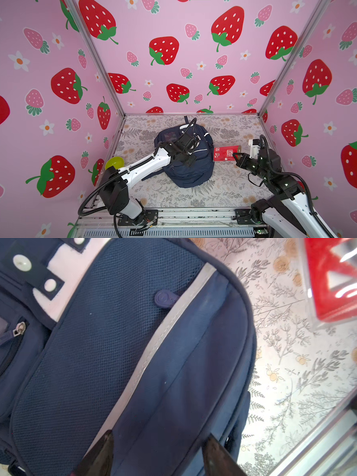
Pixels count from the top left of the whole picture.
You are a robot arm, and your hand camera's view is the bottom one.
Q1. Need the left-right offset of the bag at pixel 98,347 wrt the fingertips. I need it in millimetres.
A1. left 57

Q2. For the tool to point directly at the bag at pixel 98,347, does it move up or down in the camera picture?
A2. up

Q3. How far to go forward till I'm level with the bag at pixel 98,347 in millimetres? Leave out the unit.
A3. 65

